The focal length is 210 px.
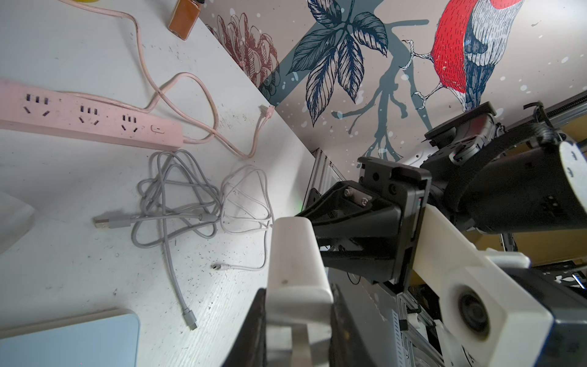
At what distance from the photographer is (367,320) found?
56.8cm

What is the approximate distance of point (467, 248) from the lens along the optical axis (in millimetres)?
119

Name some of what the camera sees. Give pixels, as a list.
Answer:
- grey cable (119, 221)
- white cable (219, 266)

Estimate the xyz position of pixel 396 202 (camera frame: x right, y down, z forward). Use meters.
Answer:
(0.075, 0.016, 0.149)

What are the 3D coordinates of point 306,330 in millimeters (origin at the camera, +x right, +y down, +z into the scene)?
(5, 54, 79)

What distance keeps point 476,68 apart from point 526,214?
61.0cm

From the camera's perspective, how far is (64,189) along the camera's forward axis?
241 millimetres

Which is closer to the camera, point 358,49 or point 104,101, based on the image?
point 104,101

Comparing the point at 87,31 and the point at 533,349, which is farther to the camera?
the point at 87,31

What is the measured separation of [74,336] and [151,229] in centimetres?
12.4

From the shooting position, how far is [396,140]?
72.6 cm

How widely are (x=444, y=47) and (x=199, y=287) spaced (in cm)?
76.5

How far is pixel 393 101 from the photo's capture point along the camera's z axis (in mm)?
658

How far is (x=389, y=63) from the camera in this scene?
60.3cm

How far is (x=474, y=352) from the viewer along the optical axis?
0.100 meters

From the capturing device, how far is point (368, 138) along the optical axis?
748 mm

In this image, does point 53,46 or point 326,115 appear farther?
point 326,115

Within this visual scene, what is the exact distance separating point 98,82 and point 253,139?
0.982 ft
